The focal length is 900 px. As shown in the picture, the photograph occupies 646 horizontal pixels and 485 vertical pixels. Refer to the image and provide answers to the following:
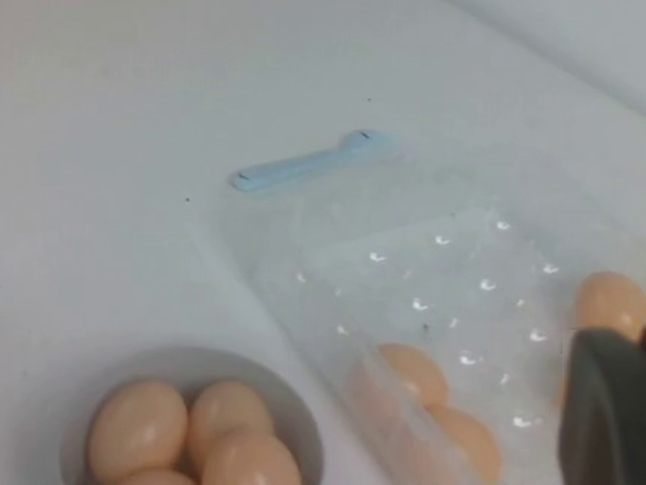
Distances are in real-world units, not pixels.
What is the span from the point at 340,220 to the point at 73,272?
0.178m

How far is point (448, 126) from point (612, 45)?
0.177m

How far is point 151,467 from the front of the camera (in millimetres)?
398

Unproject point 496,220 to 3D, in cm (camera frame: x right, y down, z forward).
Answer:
(12.1, -1.6, 63.5)

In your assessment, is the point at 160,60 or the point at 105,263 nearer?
the point at 105,263

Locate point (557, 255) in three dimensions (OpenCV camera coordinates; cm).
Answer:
(15.6, 0.9, 61.2)

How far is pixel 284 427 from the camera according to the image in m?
0.429

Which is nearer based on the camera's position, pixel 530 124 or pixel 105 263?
pixel 105 263

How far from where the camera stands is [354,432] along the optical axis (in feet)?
1.573

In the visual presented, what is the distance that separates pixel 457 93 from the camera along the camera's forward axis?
760 mm

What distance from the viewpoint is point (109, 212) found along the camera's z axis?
1.886ft

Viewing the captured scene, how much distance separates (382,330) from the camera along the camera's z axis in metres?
0.532

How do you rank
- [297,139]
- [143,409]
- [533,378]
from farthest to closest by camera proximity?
[297,139], [533,378], [143,409]

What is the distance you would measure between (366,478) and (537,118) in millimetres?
394

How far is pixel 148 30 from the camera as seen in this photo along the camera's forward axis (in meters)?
0.768

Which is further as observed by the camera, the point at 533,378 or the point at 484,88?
the point at 484,88

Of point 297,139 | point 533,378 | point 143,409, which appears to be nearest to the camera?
point 143,409

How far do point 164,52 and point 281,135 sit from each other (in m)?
0.146

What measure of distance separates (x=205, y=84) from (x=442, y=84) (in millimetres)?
203

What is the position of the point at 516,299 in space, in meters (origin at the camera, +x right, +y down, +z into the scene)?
(0.122, 0.036, 0.573)

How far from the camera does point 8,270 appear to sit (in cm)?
52.1

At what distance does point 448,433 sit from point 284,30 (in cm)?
47.3

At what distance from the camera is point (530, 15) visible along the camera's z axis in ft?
2.731
